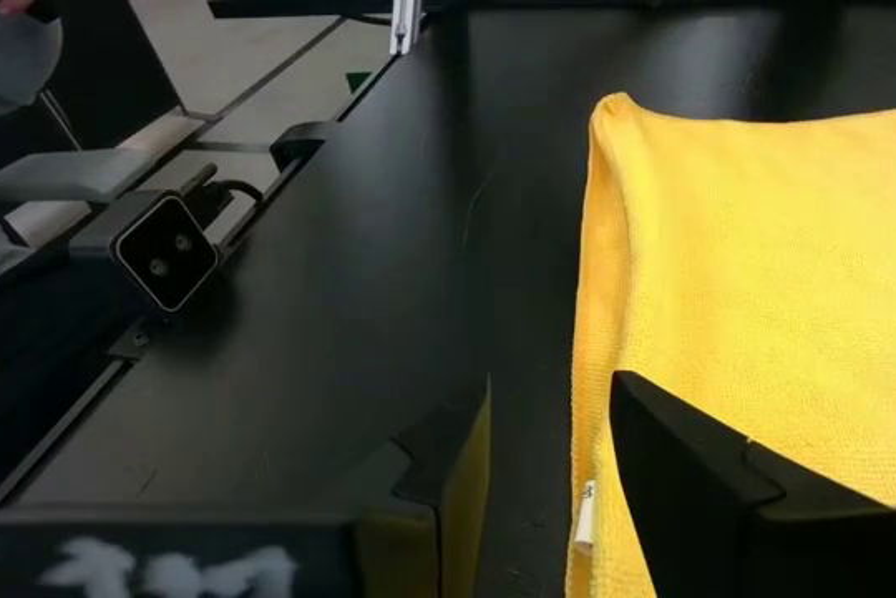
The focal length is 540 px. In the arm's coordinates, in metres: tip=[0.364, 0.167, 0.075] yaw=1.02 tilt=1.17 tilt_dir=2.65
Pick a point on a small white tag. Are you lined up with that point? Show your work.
Small white tag: at (584, 524)
Where the gripper would land if lowered vertically: (564, 553)
Gap right in the picture: about 0.007 m
Gap up in the picture: about 0.006 m
Picture right, in the arm's axes = (cos(yaw), sin(yaw)) = (cos(1.02), sin(1.02)) = (0.523, 0.852)
Picture up, in the arm's axes = (-sin(yaw), cos(yaw)) = (-0.852, 0.523)
Move = gap right * picture right + gap up * picture up = 0.007 * (0.523, 0.852) + 0.006 * (-0.852, 0.523) = (-0.001, 0.009) m
Goal = tip + move = (0.364, 0.167) + (-0.001, 0.009) = (0.363, 0.176) m
Length of the move = sqrt((-0.001)^2 + 0.009^2) = 0.009 m
Lined up (within 0.02 m)? 0.009 < 0.02, so yes
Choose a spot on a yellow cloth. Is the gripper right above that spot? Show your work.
Yellow cloth: at (802, 263)
Where the gripper would land if lowered vertically: (564, 553)
Gap right in the picture: about 0.116 m
Gap up in the picture: about 0.119 m
Picture right, in the arm's axes = (cos(yaw), sin(yaw)) = (cos(1.02), sin(1.02)) = (0.523, 0.852)
Picture up, in the arm's axes = (-sin(yaw), cos(yaw)) = (-0.852, 0.523)
Move = gap right * picture right + gap up * picture up = 0.116 * (0.523, 0.852) + 0.119 * (-0.852, 0.523) = (-0.041, 0.161) m
Goal = tip + move = (0.364, 0.167) + (-0.041, 0.161) = (0.323, 0.328) m
Length of the move = sqrt((-0.041)^2 + 0.161^2) = 0.166 m
Lined up (within 0.02 m)? 0.166 >= 0.02, so no
